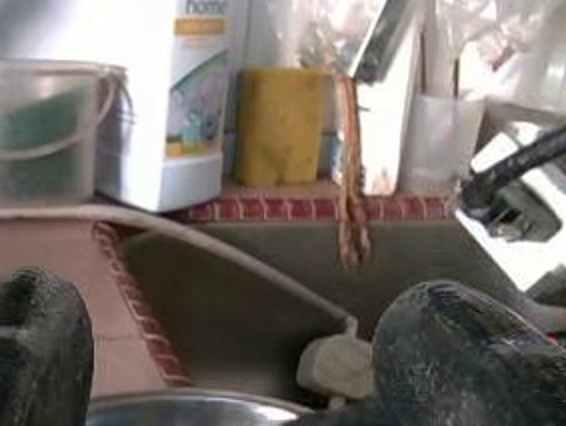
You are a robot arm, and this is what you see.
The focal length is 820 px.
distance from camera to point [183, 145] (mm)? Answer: 546 millimetres.
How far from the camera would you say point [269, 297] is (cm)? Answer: About 60.6 centimetres from the camera.
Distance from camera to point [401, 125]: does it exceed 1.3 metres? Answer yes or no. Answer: no
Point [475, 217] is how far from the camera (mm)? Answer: 232 millimetres from the camera.
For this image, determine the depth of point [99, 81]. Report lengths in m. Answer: Looks like 0.517 metres.
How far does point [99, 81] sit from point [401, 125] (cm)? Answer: Straight line: 24.6 centimetres.
